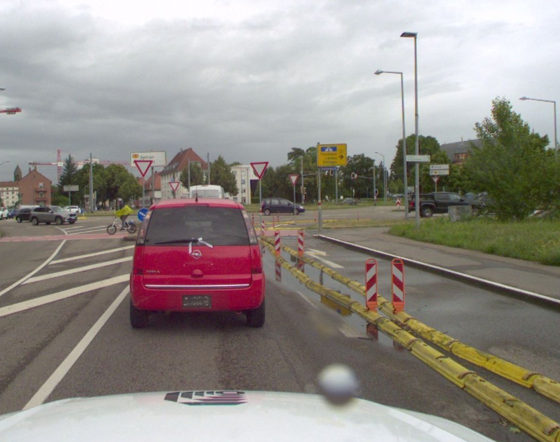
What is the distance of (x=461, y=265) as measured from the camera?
11458mm

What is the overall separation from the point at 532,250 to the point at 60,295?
9.77m

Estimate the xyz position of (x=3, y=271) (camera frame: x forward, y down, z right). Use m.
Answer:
(11.48, 1.26, -7.04)

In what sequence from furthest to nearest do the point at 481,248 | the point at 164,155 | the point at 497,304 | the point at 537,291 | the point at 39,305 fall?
the point at 164,155, the point at 481,248, the point at 537,291, the point at 497,304, the point at 39,305

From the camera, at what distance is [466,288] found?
922 centimetres

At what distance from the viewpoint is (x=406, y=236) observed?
19.1 metres

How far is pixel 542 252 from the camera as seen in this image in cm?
1142

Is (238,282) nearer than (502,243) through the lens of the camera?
Yes

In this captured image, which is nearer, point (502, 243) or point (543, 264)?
point (543, 264)

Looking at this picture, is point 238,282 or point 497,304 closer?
point 238,282

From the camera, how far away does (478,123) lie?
26754mm

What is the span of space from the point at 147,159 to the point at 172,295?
1980cm

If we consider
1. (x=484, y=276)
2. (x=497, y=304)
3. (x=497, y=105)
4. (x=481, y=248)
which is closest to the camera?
(x=497, y=304)

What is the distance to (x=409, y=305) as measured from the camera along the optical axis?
7.66 metres

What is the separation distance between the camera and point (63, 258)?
46.5 feet

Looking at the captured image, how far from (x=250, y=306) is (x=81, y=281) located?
16.9 ft

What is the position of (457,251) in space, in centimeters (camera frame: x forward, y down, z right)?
(1393, 77, 444)

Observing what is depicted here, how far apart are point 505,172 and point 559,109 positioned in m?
28.7

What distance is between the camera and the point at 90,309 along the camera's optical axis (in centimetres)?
684

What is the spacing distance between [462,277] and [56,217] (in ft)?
121

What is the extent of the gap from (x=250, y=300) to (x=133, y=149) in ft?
51.9

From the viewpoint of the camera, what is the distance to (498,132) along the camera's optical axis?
26.2 m

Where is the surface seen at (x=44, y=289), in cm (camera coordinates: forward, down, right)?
(864, 126, -444)
